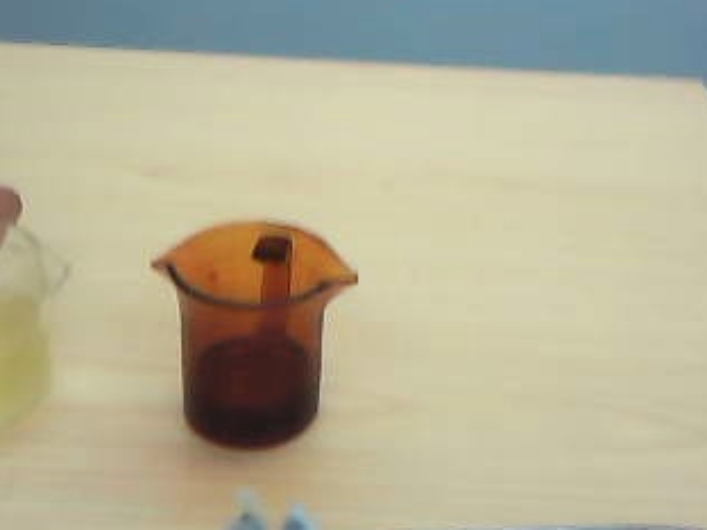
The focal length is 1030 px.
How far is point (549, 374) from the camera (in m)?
0.414
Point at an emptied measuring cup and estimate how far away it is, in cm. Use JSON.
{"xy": [254, 281], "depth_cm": 38.6}
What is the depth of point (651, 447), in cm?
37.8
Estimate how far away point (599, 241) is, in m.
0.519
